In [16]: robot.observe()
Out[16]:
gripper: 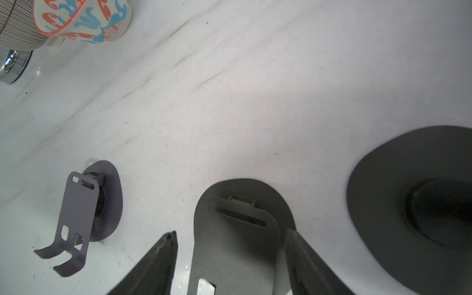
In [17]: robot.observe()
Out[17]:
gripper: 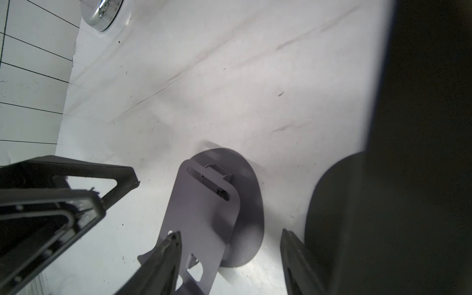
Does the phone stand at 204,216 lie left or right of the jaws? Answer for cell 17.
Left.
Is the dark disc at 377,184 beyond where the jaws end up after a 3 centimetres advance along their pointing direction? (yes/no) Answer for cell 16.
No.
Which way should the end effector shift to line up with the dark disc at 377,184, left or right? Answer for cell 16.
Right.
